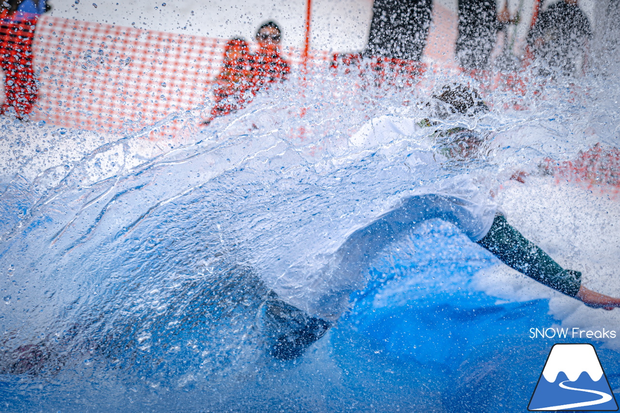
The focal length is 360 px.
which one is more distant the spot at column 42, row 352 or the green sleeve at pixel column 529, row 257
green sleeve at pixel column 529, row 257
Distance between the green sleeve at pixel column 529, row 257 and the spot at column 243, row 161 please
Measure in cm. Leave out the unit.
111.5
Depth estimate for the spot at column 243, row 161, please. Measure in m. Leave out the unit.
1.236
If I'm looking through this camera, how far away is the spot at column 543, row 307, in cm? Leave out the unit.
137.6
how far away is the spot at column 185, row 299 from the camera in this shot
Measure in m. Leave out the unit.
1.188
